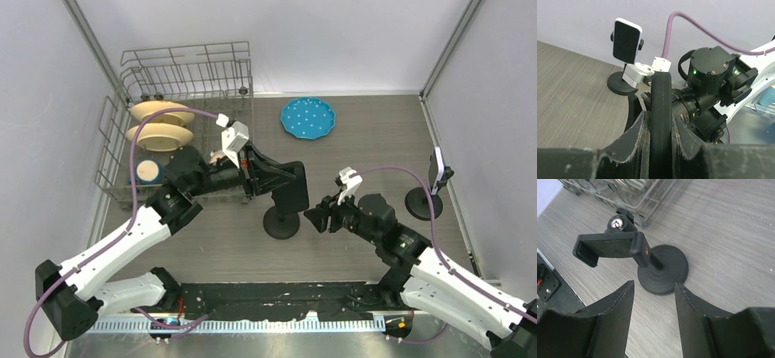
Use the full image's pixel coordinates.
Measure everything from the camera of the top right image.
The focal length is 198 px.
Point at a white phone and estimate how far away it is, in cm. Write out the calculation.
Location: (627, 39)
Opposite edges: (611, 37), (639, 45)
Size in pixels = √((639 − 611)² + (45 − 37)²) = 29 px
True size ≈ 8.4 cm
Distance = focal length × true size / size in pixels = 198 × 8.4 / 29 = 57.4 cm
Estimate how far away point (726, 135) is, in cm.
66.8
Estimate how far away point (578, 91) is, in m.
0.620
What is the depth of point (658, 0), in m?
0.646
